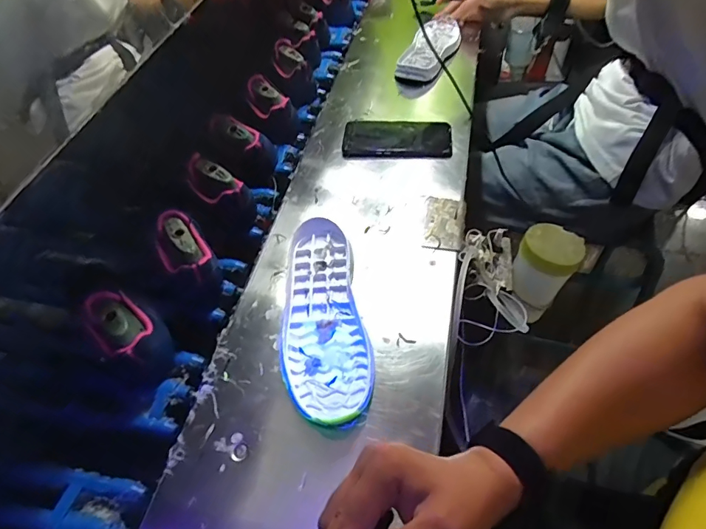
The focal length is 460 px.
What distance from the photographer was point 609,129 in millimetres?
730

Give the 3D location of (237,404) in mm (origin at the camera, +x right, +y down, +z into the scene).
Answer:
(-114, 138, 450)

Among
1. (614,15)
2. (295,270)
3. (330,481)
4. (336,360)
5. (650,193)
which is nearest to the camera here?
(330,481)

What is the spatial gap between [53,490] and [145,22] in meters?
0.986

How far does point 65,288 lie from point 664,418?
0.679m

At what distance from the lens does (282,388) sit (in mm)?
456

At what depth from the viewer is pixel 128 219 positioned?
0.803 meters

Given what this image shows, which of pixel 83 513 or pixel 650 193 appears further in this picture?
pixel 650 193

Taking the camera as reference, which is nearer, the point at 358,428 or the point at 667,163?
the point at 358,428

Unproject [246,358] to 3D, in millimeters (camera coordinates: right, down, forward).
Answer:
(-112, 99, 480)

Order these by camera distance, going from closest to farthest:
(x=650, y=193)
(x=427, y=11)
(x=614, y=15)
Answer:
1. (x=614, y=15)
2. (x=650, y=193)
3. (x=427, y=11)

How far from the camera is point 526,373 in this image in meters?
1.195

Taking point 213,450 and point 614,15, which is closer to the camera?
point 213,450

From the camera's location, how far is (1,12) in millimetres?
750

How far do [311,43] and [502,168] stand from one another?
1.410 ft

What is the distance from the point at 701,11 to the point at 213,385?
87.6 cm

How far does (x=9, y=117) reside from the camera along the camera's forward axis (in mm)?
847

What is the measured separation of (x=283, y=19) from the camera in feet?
2.799

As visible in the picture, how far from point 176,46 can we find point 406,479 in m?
0.827

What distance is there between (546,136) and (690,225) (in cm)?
102.1

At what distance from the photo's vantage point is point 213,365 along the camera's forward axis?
0.480 metres

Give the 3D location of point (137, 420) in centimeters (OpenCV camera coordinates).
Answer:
(-22.9, 16.6, 48.7)

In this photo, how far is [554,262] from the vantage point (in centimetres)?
55.5
